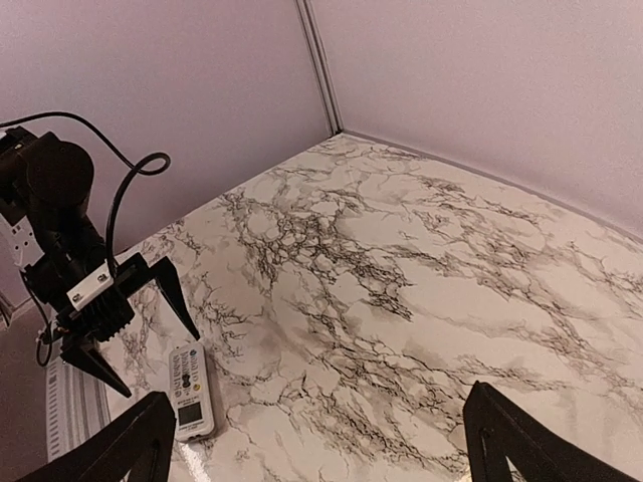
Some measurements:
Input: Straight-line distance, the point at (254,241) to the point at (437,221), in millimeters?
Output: I'd say 305 millimeters.
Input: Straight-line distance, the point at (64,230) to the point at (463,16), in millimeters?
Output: I'd say 630 millimeters.
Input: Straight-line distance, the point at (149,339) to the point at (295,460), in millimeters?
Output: I'd say 295 millimeters.
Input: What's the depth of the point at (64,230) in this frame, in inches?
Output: Estimated at 9.7 inches.
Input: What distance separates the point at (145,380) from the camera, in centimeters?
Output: I'd say 40.0 centimeters.
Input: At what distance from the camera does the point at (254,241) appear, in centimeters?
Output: Close to 59.1 centimeters.
